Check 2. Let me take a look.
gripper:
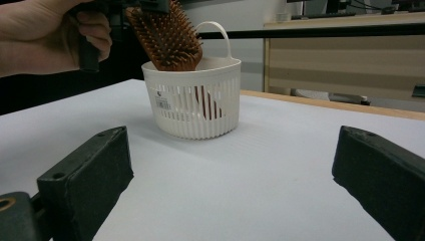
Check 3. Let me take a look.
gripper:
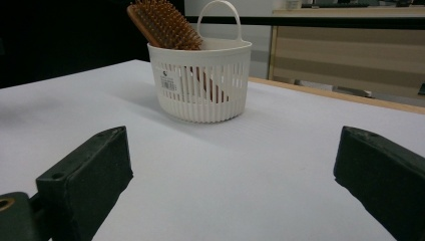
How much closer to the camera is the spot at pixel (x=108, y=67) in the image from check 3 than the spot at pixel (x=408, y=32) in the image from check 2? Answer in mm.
196
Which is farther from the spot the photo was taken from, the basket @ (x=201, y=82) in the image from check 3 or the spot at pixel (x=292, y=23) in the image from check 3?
spot at pixel (x=292, y=23) in the image from check 3
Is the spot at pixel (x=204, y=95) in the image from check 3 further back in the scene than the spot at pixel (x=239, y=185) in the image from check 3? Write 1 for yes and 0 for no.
1
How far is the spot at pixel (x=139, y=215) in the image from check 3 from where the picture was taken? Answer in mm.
175
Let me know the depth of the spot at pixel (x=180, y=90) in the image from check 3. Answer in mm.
291
